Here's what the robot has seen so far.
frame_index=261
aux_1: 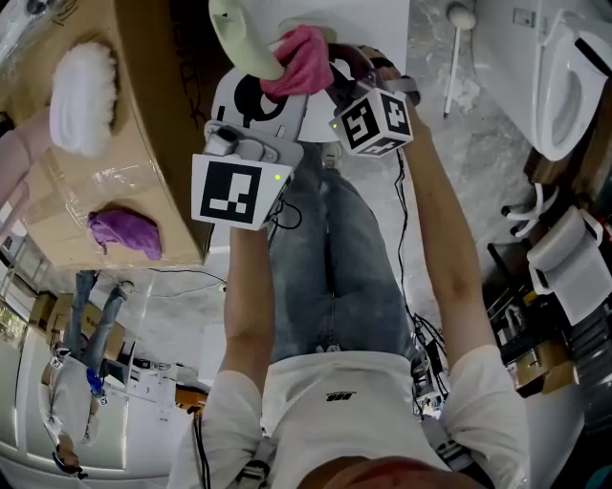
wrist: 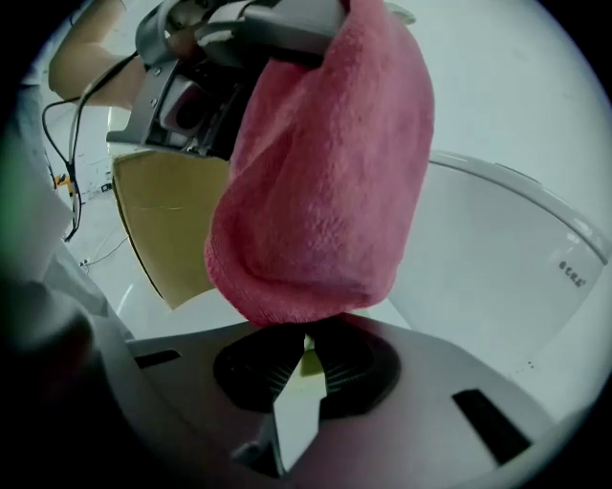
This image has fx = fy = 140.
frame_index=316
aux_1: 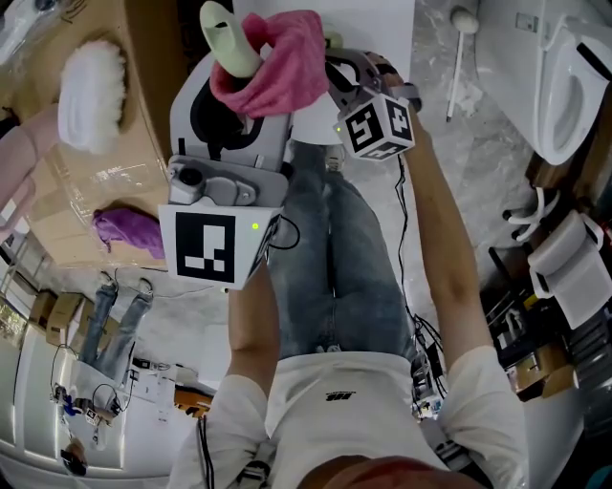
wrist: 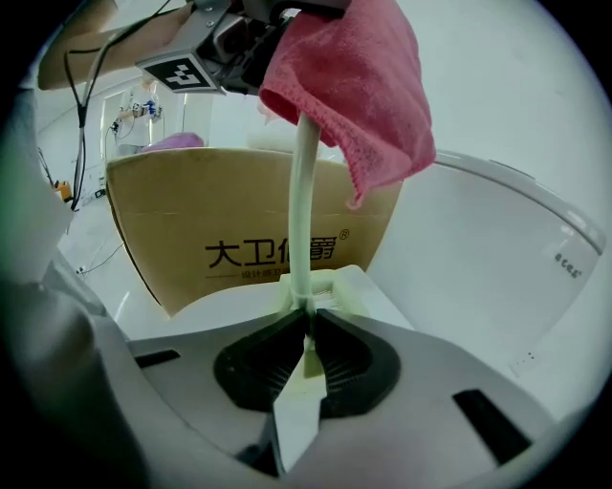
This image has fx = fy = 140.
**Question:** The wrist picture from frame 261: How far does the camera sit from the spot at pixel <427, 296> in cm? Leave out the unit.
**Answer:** 21.0

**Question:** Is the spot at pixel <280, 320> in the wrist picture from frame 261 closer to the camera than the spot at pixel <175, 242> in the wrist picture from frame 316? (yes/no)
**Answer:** Yes

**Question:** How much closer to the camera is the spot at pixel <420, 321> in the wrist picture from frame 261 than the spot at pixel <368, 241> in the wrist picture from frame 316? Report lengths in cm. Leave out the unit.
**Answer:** 26.2

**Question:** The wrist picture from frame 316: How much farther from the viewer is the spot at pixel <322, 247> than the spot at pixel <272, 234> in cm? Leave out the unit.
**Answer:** 7.7

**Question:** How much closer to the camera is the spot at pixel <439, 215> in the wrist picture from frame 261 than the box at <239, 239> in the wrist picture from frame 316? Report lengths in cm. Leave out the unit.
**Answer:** 13.3

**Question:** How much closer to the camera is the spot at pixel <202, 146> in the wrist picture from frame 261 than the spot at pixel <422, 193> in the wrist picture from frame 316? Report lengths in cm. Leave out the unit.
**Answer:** 13.1

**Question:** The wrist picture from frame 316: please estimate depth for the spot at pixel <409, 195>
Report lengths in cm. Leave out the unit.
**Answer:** 24.5

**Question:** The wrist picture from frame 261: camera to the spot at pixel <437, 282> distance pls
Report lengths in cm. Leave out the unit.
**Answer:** 19.4

